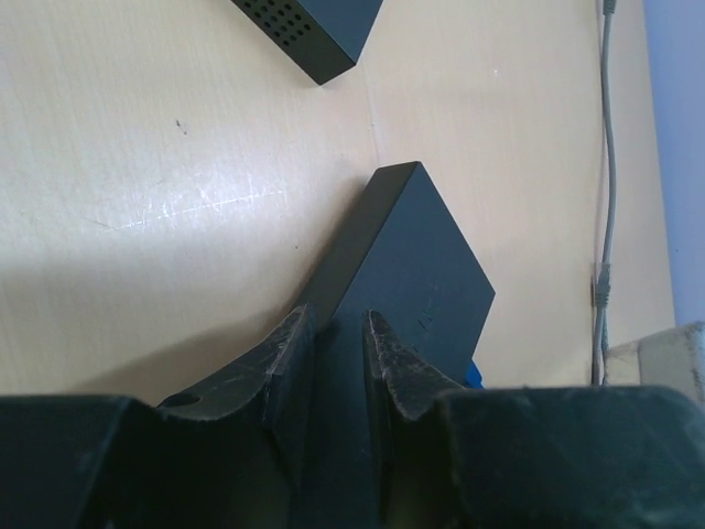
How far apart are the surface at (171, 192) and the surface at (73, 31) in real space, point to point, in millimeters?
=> 53mm
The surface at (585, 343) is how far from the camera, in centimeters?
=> 39.8cm
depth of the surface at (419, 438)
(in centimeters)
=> 4.5cm
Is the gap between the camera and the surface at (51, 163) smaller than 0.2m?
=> yes
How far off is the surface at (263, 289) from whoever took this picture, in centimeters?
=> 16.8cm
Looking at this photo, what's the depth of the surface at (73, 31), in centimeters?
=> 12.7cm
